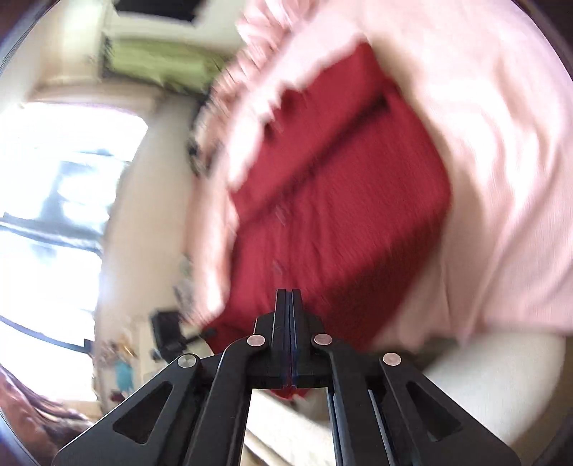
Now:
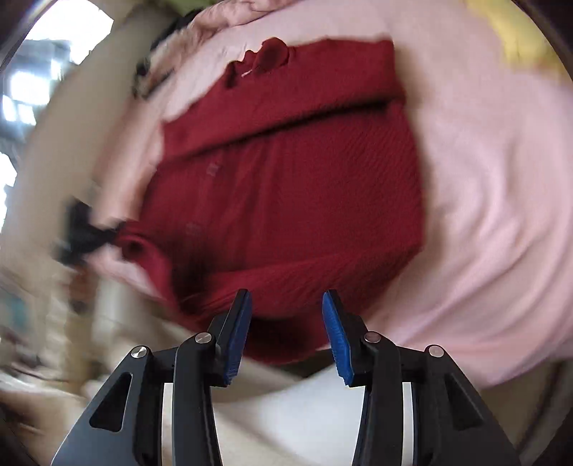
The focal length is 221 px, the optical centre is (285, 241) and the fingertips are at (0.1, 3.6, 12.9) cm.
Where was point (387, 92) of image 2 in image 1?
[380, 89]
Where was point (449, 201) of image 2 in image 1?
[467, 154]
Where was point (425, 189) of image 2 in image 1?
[445, 156]
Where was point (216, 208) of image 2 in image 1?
[290, 247]
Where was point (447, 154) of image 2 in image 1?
[448, 112]
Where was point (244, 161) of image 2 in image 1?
[301, 198]
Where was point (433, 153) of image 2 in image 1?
[437, 119]
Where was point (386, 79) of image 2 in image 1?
[376, 78]
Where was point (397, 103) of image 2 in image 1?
[394, 94]
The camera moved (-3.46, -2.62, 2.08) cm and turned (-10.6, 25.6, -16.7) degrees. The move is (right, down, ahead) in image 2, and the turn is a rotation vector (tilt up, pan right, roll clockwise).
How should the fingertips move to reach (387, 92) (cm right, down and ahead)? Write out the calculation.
Match in image 1: (380, 89)
Lens distortion: too large to triangulate
Depth ≈ 16.8 cm
Right of the camera ≈ 10.3 cm
Down from the camera ≈ -15.0 cm
Offset = (right, down, depth) − fingertips = (10.3, -15.0, 16.8) − (0.1, 3.6, 12.9) = (10.2, -18.6, 3.9) cm
If I closed now, would that point be between the fingertips? no
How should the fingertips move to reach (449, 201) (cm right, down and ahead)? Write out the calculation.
Match in image 1: (467, 154)
Lens distortion: too large to triangulate
Depth ≈ 14.0 cm
Right of the camera ≈ 13.3 cm
Down from the camera ≈ -3.2 cm
Offset = (right, down, depth) − fingertips = (13.3, -3.2, 14.0) − (0.1, 3.6, 12.9) = (13.2, -6.8, 1.1) cm
If I closed now, would that point be between the fingertips? no
